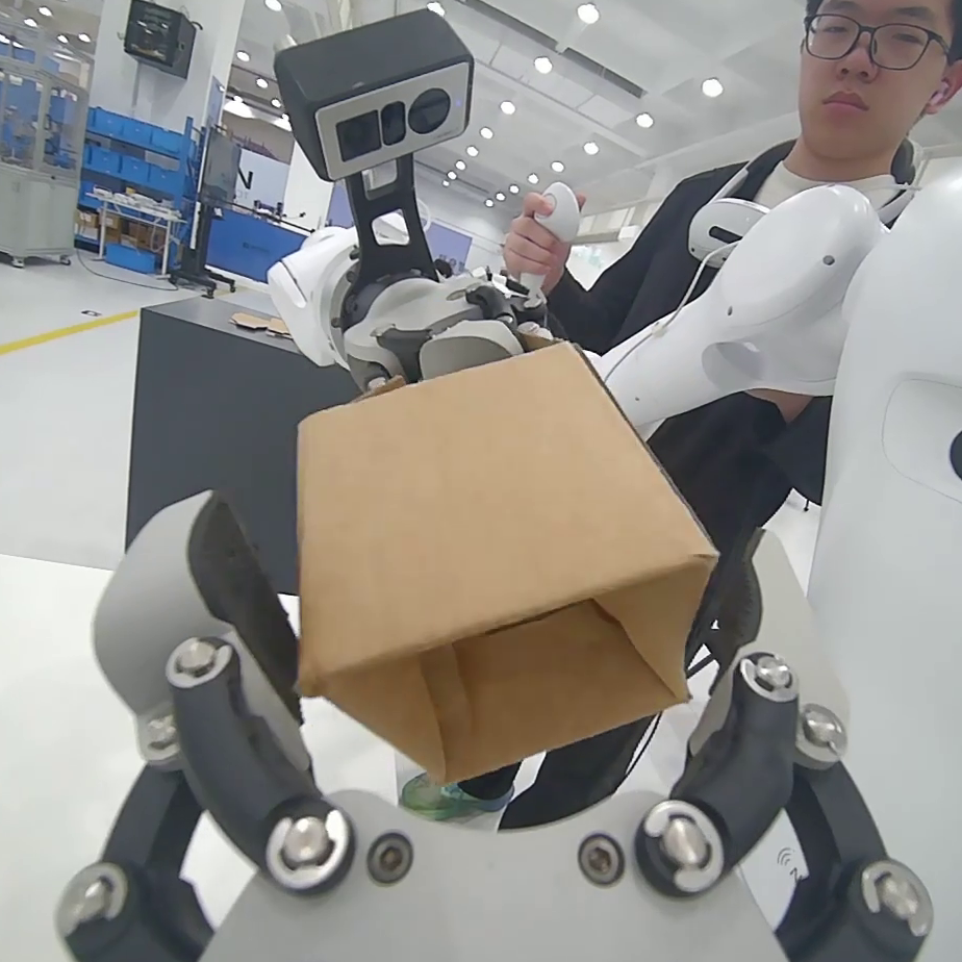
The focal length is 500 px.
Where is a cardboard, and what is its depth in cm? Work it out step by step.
Pixel: (506, 571)
Endpoints: (301, 623), (678, 497)
Size in pixels = sqrt((678 - 301)**2 + (623 - 497)**2) = 397 px
Physical size ~ 7.2 cm
Depth = focal length * physical size / size in pixels = 500 * 7.2 / 397 = 9.1 cm
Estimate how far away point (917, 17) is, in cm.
42.7
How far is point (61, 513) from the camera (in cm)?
165.4
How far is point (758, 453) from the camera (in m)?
0.658
